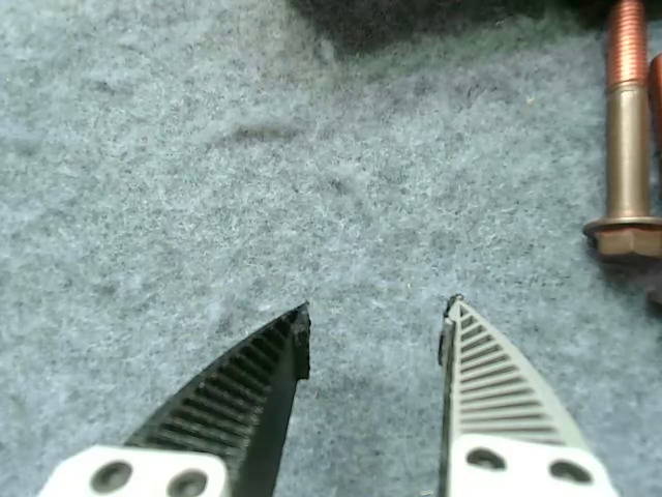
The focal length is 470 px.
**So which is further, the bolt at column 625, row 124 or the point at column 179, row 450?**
The bolt at column 625, row 124

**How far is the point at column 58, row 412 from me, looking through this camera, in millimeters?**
151 millimeters

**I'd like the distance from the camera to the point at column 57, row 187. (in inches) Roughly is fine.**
6 inches

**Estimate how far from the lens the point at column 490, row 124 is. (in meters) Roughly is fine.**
0.14 meters

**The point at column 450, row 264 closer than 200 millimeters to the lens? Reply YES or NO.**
YES

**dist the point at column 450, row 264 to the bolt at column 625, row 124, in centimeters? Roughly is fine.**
6 centimeters

